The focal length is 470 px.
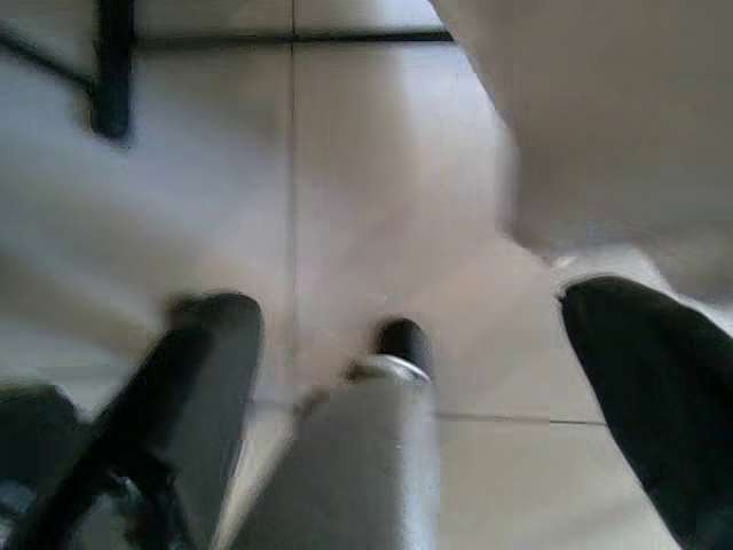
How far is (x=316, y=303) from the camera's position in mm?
625

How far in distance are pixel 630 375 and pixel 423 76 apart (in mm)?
554

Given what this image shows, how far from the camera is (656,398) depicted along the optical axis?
2.87 inches

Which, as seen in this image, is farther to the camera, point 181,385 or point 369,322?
point 369,322

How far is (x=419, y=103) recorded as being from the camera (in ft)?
1.887

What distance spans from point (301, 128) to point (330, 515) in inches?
21.30

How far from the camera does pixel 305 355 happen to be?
2.067 ft

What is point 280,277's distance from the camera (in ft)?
2.067

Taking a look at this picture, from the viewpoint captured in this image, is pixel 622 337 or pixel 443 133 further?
pixel 443 133

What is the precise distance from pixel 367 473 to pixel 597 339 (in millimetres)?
108

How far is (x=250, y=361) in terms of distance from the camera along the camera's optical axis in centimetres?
9.2

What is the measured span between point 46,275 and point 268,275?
0.449 meters

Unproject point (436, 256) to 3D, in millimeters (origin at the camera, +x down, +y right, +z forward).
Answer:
(-17, 90, 596)

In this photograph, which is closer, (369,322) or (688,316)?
(688,316)

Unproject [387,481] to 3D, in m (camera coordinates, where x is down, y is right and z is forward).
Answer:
(0.076, 0.007, 0.166)

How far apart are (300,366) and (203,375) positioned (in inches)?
22.75

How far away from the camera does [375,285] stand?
61.2cm

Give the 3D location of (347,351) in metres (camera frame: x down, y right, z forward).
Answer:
(0.109, -0.026, 0.623)

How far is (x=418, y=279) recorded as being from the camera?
60.3 cm

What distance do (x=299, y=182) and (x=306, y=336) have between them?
206 mm

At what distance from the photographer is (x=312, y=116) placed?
0.606 meters
